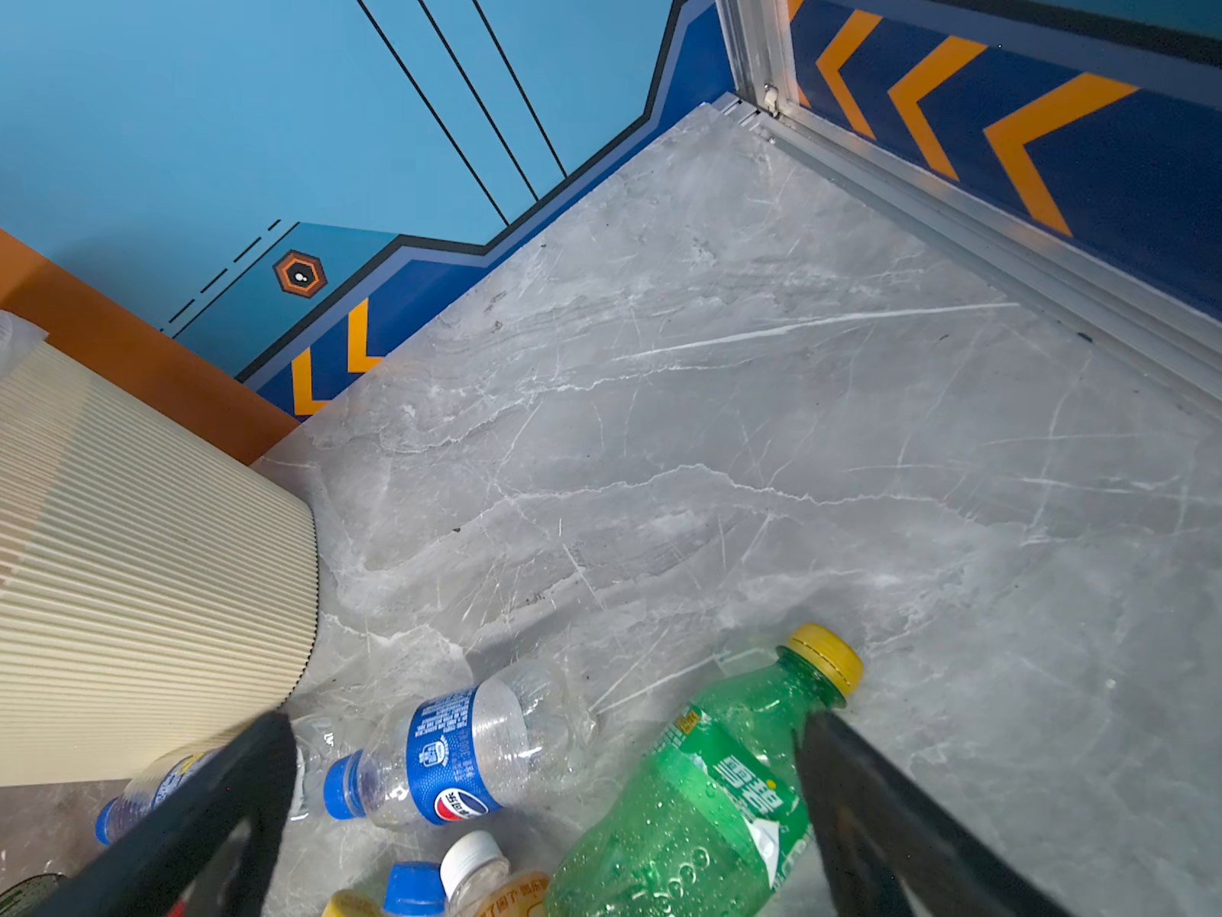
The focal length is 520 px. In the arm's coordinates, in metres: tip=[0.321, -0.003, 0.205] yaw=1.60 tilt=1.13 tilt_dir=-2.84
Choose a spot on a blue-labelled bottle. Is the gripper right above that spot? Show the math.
Blue-labelled bottle: pixel (455, 763)
Spot straight below the gripper: (724, 774)
Gap right in the image ≈ -0.128 m
Gap up in the image ≈ 0.009 m
Image right, in the arm's axes = (cos(yaw), sin(yaw)) = (cos(1.60), sin(1.60)) = (-0.029, 1.000)
Image up, in the arm's axes = (-sin(yaw), cos(yaw)) = (-1.000, -0.029)
Move = gap right × image right + gap up × image up = -0.128 × (-0.029, 1.000) + 0.009 × (-1.000, -0.029) = (-0.005, -0.128) m
Goal = tip + move = (0.321, -0.003) + (-0.005, -0.128) = (0.316, -0.131) m
Length of the move = √((-0.005)² + (-0.128)²) = 0.128 m
Lined up (within 0.02 m)? 0.128 ≥ 0.02, so no
